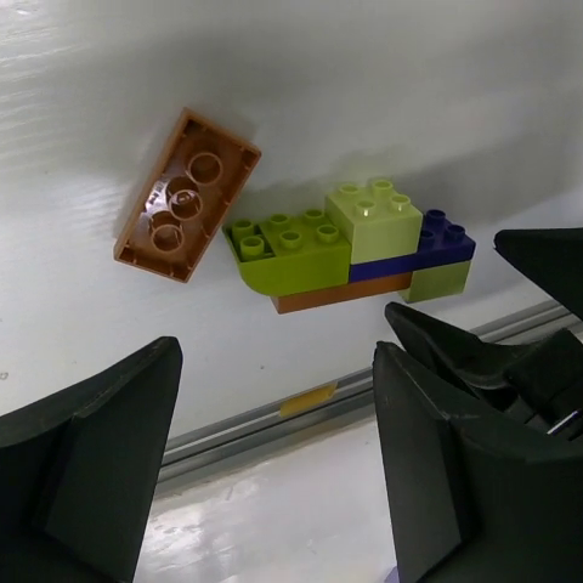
Suppose a toy car drives from the loose brown-orange lego at 187,194 straight to the photo's left side. Does it have to cross the middle of the photo?
Answer: no
If a ripple spread out evenly in all directions from the camera, which object would it pass first, the metal rail at 266,419 or the loose brown-orange lego at 187,194?
Answer: the loose brown-orange lego
Assuming identical actual sizes, which would cover fewer pixels: the loose brown-orange lego at 187,194 or the metal rail at 266,419?
Answer: the metal rail
